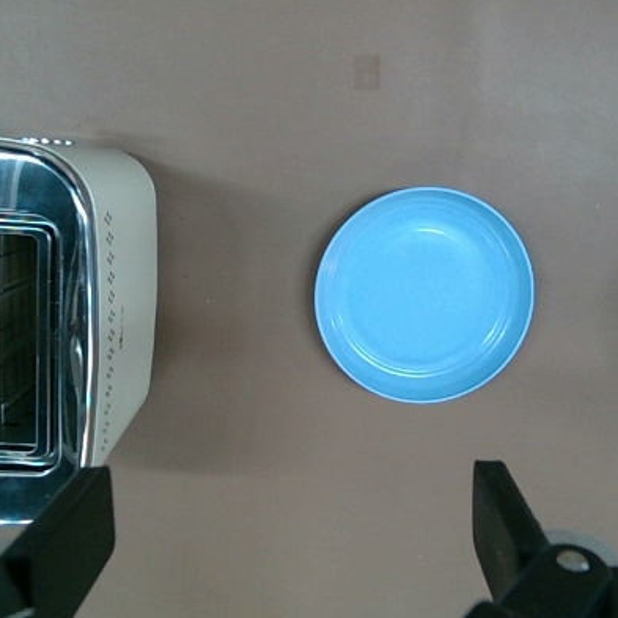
From the image, the width of the blue plate at (426, 272) is estimated at 19.9 cm.
In camera coordinates, the blue plate at (426, 272) has a depth of 55.8 cm.
The toaster at (41, 224) is at a depth of 36.2 cm.
